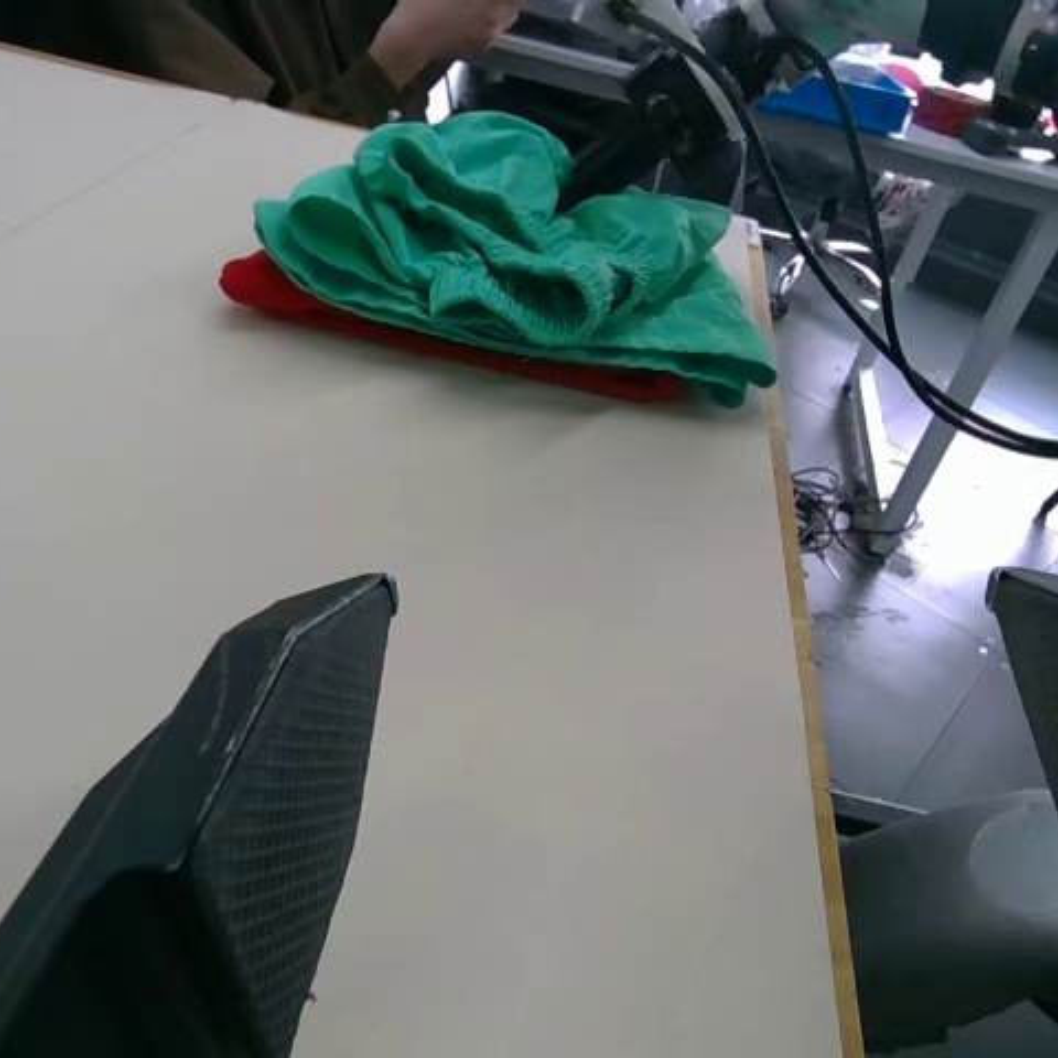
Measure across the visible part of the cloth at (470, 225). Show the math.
Actual size ≈ 20.9 cm
Opposite edges: (300, 185), (736, 288)
Size in pixels = √((736 − 300)² + (288 − 185)²) = 448 px
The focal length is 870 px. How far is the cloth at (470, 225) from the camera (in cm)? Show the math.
Depth = focal length × actual size ÷ size in pixels = 870 × 20.9 ÷ 448 = 40.6 cm
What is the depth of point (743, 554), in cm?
33.6
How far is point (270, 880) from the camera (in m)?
0.065
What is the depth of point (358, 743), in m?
0.088
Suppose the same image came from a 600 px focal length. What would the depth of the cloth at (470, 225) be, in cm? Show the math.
Depth = focal length × actual size ÷ size in pixels = 600 × 20.9 ÷ 448 = 28.0 cm
